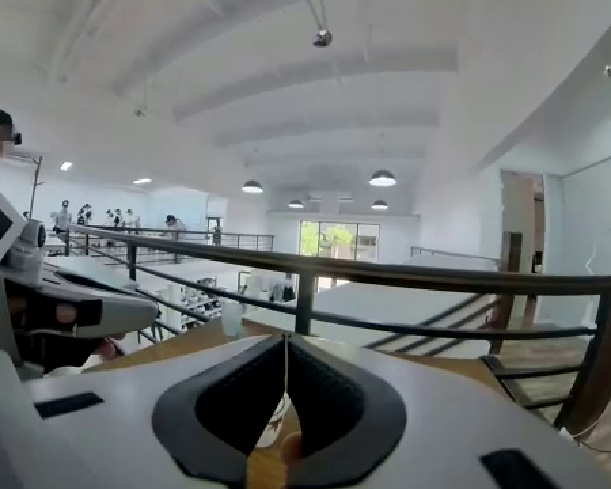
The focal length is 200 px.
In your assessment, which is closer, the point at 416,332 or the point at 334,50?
the point at 416,332

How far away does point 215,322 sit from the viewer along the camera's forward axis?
74.1cm

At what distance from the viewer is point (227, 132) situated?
3.921 meters

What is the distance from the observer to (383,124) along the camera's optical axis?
3.536 m

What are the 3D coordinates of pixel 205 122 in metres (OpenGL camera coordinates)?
(-2.020, 2.489, -3.529)

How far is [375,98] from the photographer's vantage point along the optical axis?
2955 millimetres

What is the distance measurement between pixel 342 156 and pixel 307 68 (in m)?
2.449

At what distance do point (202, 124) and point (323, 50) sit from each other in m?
2.796

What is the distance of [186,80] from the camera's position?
7.886 ft

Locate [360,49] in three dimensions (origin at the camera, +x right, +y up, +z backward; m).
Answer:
(0.786, 2.590, -2.075)

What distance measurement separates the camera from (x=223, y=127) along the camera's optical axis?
146.76 inches

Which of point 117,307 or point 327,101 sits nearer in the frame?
point 117,307

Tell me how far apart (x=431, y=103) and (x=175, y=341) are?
4379mm

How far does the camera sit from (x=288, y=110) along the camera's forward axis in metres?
3.375

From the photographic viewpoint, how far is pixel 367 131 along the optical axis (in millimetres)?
3771

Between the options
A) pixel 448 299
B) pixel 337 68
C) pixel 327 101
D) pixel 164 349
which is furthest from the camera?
pixel 327 101

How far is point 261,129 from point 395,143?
2.908 meters

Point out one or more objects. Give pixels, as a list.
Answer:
- white cup [276, 424]
